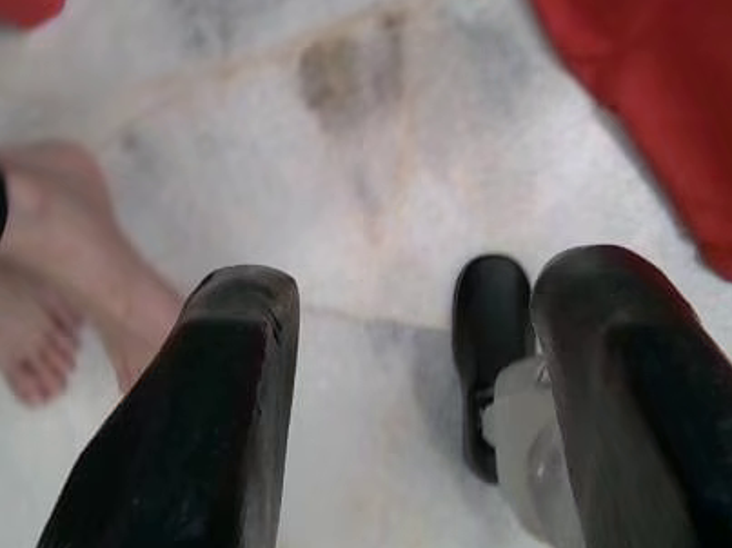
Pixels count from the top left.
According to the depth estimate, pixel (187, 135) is 0.652 metres from the camera.
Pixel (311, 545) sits 0.645 metres from the camera.
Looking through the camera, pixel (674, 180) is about 0.601 metres away.
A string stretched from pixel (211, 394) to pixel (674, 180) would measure 0.605 metres.
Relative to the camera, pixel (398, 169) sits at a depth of 0.641 metres.
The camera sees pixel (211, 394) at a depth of 0.066 metres.
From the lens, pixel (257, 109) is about 0.648 metres away.
